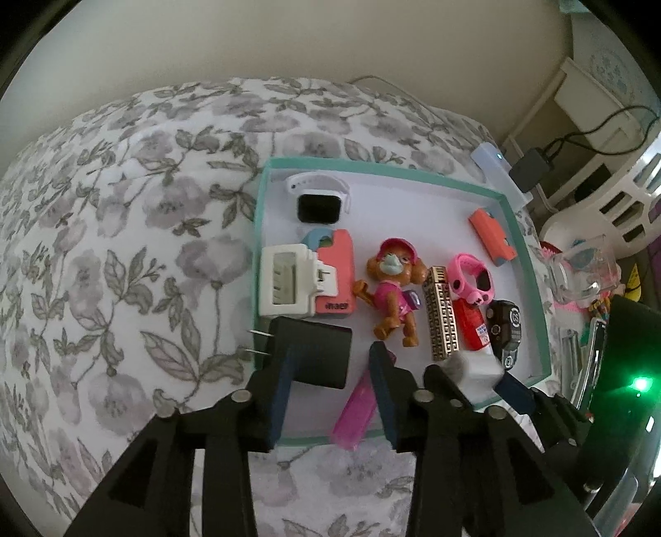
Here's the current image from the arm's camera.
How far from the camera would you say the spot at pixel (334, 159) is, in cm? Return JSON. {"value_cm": 21.7}
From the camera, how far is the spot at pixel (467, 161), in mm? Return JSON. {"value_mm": 307}
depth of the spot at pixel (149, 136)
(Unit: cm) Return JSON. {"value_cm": 23.1}
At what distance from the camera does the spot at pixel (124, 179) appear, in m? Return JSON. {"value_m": 0.205}
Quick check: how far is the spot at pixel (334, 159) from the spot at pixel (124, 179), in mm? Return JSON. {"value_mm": 244}
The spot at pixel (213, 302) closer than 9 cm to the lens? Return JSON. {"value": false}
